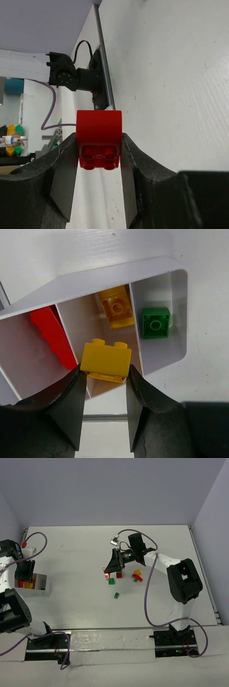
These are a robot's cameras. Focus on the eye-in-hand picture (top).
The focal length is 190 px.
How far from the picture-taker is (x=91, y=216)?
552mm

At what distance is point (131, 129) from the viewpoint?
394mm

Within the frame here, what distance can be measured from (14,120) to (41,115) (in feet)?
1.233

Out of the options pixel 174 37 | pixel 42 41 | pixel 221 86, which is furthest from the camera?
pixel 42 41

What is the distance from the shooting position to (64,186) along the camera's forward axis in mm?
96

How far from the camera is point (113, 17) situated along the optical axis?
1.663 ft

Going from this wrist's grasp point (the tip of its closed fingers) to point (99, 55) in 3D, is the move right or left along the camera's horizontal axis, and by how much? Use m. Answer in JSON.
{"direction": "left", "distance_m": 0.034}

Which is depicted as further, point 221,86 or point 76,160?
point 221,86

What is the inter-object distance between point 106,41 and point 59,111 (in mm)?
608

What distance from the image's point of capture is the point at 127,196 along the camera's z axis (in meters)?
0.091

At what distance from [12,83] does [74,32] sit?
2.233 m

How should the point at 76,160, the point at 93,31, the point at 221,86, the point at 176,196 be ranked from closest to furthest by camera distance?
the point at 176,196 < the point at 76,160 < the point at 221,86 < the point at 93,31

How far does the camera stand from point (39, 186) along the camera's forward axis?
0.201 feet

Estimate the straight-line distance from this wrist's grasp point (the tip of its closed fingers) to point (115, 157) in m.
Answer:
0.022

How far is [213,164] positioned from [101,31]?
49.7cm

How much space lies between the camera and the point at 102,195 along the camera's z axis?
0.497 m

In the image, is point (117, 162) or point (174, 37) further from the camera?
point (174, 37)

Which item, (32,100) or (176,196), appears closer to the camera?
(176,196)

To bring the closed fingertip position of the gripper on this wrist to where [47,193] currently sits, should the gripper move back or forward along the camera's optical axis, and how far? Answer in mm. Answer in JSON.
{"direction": "back", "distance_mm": 80}

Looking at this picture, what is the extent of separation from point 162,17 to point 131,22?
0.110 metres

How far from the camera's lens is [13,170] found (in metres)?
0.075

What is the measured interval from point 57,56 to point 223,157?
16.60 inches

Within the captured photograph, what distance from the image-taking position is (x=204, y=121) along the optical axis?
247 mm

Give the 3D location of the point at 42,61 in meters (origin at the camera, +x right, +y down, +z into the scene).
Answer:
(-0.176, -0.130, 0.449)

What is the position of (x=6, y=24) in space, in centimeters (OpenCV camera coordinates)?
(-39.3, -32.8, 65.6)

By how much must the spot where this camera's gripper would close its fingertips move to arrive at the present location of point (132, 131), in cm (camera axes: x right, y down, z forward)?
(4.9, 1.7, 24.1)

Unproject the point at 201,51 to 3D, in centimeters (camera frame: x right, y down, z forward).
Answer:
(11.8, -8.5, 25.7)
